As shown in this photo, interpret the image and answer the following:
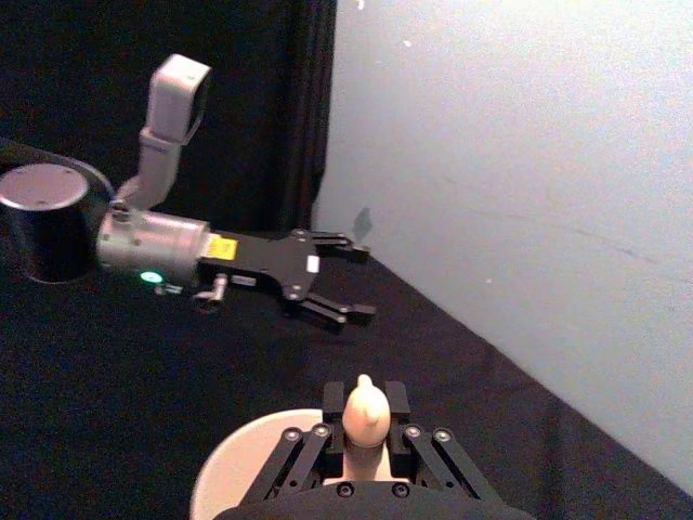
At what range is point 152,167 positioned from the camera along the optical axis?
0.289 meters

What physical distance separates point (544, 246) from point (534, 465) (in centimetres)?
23.9

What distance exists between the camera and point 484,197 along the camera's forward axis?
56.5cm

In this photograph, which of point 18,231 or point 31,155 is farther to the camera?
point 31,155

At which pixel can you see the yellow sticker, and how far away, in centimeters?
(222, 249), 35.8 centimeters

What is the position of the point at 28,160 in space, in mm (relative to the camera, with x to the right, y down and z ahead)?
(-254, -80, 340)

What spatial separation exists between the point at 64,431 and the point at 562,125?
1.797 ft

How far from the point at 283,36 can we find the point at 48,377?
2.568 feet

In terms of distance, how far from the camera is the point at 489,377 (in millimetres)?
483

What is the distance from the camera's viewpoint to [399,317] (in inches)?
23.22

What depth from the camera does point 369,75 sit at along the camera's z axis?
2.618ft

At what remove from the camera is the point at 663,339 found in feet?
1.261

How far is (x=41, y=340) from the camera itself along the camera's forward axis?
416 mm

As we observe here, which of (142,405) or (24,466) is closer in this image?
(24,466)

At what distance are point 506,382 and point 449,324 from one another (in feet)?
0.421

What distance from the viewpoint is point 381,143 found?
776 millimetres

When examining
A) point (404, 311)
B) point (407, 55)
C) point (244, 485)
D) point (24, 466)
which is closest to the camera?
point (244, 485)

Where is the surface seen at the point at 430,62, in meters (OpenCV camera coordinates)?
(0.131, -0.301, 0.646)
